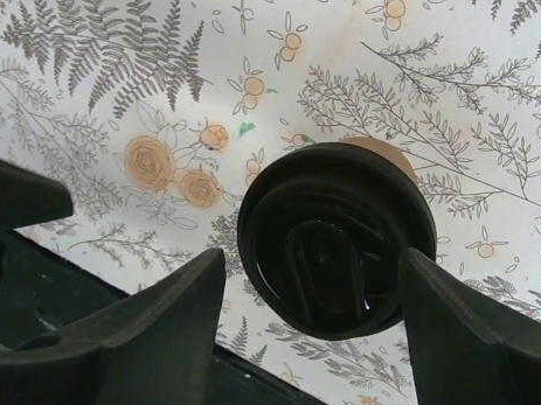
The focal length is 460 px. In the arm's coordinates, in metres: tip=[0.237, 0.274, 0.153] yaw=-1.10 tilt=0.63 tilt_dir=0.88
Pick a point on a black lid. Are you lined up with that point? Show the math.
Black lid: pixel (331, 214)
Spot straight below the gripper: (332, 229)
Error right in the picture ≈ 0.000 m
Error up in the picture ≈ 0.006 m
Picture right, in the arm's axes = (cos(yaw), sin(yaw)) = (cos(-1.10), sin(-1.10)) = (0.454, -0.891)
Picture up, in the arm's axes = (-sin(yaw), cos(yaw)) = (0.891, 0.454)
Move = error right × picture right + error up × picture up = 0.000 × (0.454, -0.891) + 0.006 × (0.891, 0.454) = (0.005, 0.003) m
Target = tip + move = (0.237, 0.274) + (0.005, 0.003) = (0.242, 0.277) m
Distance to move = √(0.005² + 0.003²) = 0.006 m
Lined up (within 0.02 m)? 0.006 < 0.02, so yes
